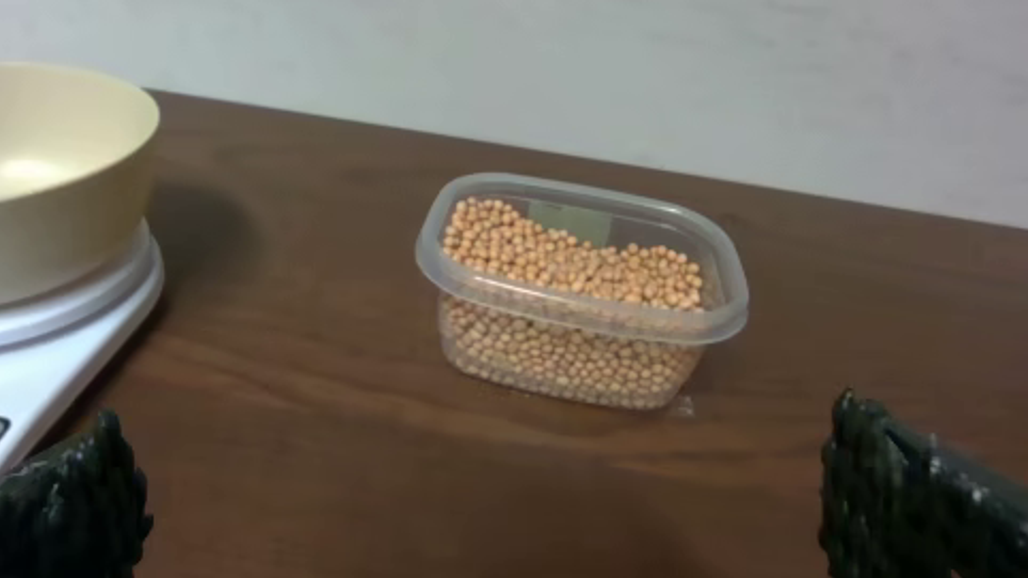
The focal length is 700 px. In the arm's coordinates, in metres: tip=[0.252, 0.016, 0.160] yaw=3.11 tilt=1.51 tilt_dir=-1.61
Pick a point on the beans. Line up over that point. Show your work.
Beans: pixel (570, 259)
Spot straight below the gripper: below the picture
Error right in the picture ~ 0.065 m
Error up in the picture ~ 0.249 m
Picture right, in the arm's axes = (cos(yaw), sin(yaw)) = (cos(3.11), sin(3.11)) = (-1.000, 0.032)
Picture up, in the arm's axes = (-sin(yaw), cos(yaw)) = (-0.032, -1.000)
Move = error right * picture right + error up * picture up = 0.065 * (-1.000, 0.032) + 0.249 * (-0.032, -1.000) = (-0.073, -0.247) m
Goal = tip + move = (0.252, 0.016) + (-0.073, -0.247) = (0.179, -0.231) m
Distance to move = sqrt((-0.073)**2 + (-0.247)**2) = 0.258 m
Lined up before moving (within 0.02 m)? 0.258 >= 0.02, so no
